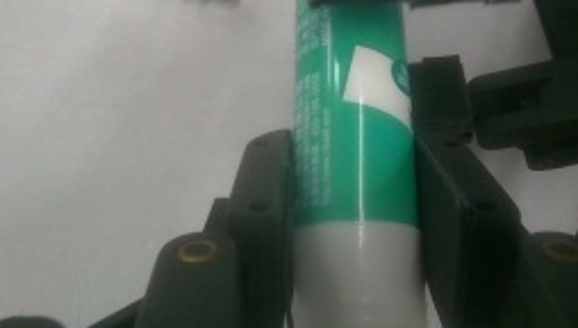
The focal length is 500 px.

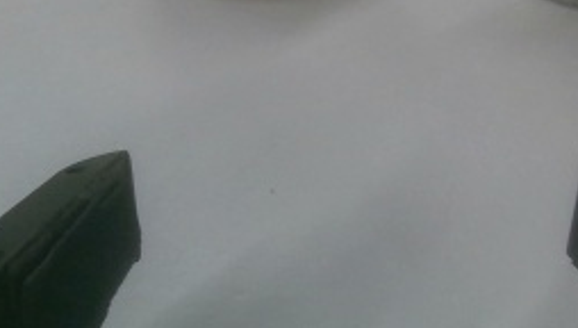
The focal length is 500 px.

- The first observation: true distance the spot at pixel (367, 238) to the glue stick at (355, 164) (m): 0.012
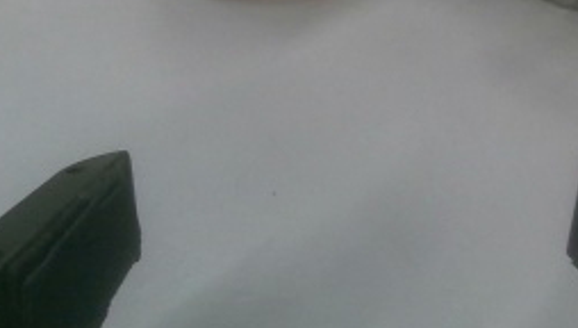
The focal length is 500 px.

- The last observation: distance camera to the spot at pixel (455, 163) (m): 0.169
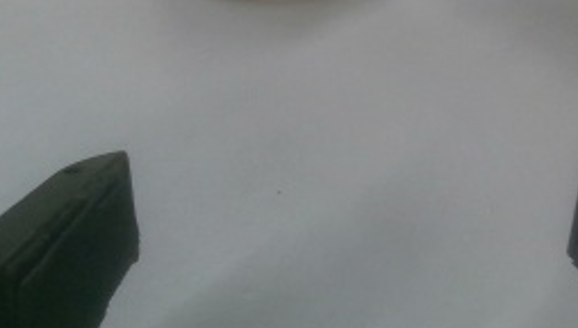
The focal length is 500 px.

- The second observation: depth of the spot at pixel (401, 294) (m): 0.139
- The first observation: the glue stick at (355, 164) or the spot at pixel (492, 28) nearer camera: glue stick at (355, 164)
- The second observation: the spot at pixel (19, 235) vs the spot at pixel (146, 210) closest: spot at pixel (19, 235)
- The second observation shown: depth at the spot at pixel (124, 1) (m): 0.198
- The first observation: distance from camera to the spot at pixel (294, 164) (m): 0.086
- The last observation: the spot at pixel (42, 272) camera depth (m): 0.065
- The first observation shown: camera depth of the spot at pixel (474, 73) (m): 0.196
